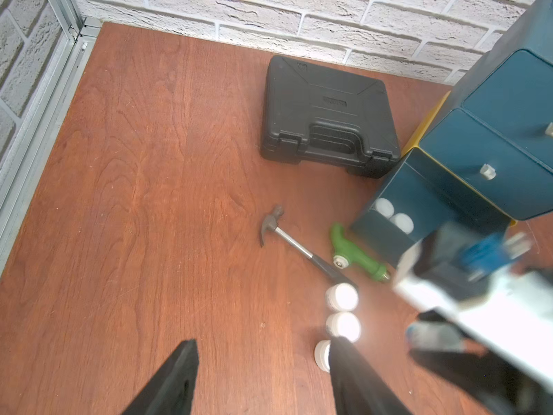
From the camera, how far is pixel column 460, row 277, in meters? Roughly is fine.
Approximately 0.15m
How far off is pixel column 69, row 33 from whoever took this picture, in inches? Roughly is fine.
Approximately 18in
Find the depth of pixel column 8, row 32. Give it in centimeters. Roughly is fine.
Approximately 34cm
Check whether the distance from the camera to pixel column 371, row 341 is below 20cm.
No
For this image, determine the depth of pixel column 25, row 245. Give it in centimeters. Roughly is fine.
Approximately 28cm
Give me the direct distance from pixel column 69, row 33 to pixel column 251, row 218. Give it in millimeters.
Approximately 517mm
